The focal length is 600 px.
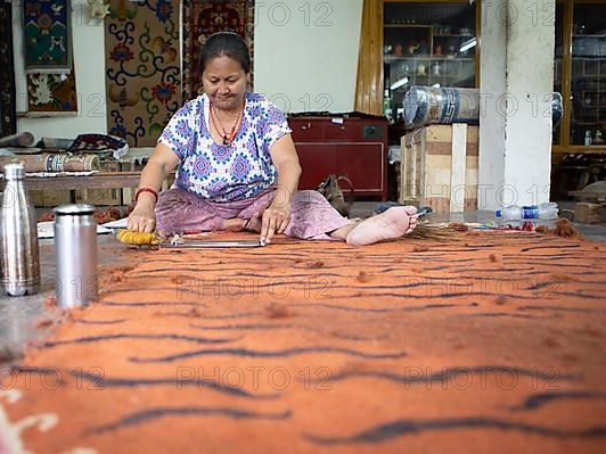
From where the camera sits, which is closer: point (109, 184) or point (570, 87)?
point (109, 184)

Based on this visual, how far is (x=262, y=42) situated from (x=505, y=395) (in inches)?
254

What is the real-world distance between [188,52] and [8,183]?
5.55 metres

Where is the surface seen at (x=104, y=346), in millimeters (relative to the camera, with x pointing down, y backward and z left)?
(192, -947, 318)

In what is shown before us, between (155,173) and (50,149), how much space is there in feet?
12.1

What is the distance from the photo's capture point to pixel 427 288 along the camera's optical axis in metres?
1.42

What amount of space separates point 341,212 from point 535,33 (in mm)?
2039

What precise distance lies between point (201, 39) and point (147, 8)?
0.67 m

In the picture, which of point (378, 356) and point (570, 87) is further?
point (570, 87)

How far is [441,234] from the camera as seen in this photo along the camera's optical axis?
2452 mm

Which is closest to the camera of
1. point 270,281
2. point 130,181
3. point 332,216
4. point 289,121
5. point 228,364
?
point 228,364

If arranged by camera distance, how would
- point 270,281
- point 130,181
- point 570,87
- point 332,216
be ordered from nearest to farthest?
point 270,281 < point 332,216 < point 130,181 < point 570,87

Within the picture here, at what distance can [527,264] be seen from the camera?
177cm

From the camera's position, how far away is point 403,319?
3.69 feet

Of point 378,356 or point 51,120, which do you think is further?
point 51,120

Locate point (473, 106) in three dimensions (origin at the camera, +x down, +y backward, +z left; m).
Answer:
(-0.89, -4.41, -1.25)

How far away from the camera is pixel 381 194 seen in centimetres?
621

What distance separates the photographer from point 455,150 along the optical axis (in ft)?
14.3

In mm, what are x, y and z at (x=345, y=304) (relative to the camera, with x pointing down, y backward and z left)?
(162, -1253, -89)

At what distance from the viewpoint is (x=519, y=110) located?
4.06 m

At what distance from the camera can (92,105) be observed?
6.62 metres

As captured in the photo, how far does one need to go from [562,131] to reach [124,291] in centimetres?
697

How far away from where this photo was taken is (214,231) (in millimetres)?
2614
